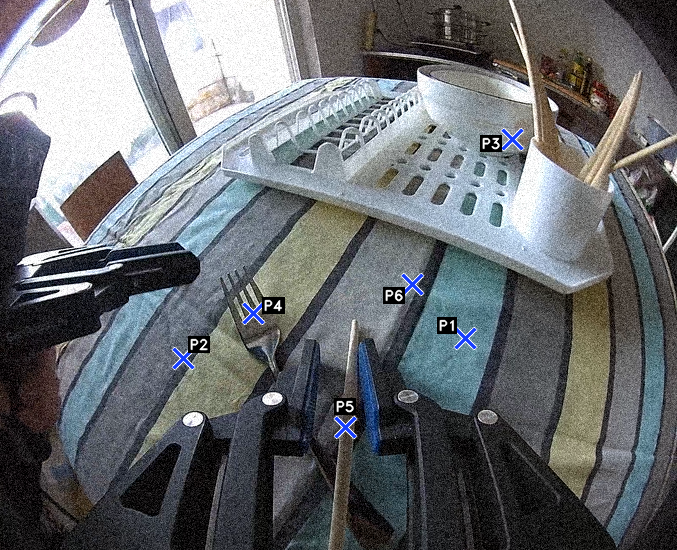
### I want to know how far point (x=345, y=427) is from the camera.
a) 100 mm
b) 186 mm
a

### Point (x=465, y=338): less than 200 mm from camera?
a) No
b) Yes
b

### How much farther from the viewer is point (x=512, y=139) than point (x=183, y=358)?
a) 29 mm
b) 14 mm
a

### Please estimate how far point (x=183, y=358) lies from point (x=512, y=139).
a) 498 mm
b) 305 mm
b

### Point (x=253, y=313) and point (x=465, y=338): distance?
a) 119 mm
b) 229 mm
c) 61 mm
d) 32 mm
a

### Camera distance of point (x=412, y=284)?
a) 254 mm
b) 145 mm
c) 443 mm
b

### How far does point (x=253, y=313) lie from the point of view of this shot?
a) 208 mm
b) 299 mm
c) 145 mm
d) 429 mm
c

